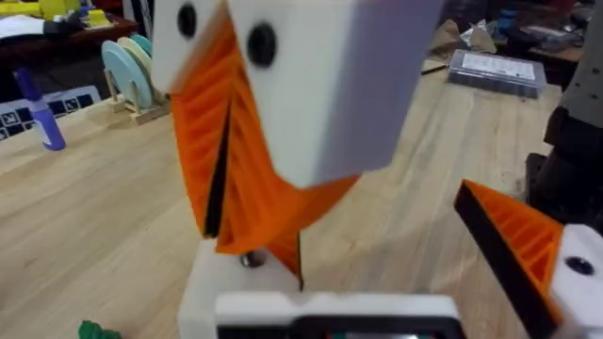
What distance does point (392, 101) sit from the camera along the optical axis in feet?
0.29

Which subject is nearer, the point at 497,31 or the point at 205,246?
the point at 205,246

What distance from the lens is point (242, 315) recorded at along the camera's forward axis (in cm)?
9.7

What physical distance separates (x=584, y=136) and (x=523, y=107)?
400mm

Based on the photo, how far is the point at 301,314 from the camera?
0.12 meters

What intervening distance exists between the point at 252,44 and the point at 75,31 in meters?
1.56

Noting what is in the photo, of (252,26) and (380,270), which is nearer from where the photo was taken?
(252,26)

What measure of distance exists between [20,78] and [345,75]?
1.739 feet

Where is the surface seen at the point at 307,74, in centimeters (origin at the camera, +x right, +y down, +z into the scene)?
(0.2, -2.3, 8.0)

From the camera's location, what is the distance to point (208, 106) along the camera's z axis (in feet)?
0.43

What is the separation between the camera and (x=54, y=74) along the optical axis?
1.32 meters

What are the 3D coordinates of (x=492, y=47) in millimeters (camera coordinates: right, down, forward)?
(596, -387, 1059)

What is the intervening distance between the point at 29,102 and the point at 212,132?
18.41 inches

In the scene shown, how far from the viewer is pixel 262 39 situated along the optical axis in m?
0.09

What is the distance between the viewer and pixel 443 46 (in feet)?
3.27

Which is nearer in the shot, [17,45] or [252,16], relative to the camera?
[252,16]

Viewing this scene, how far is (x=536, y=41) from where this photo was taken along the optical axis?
1267mm
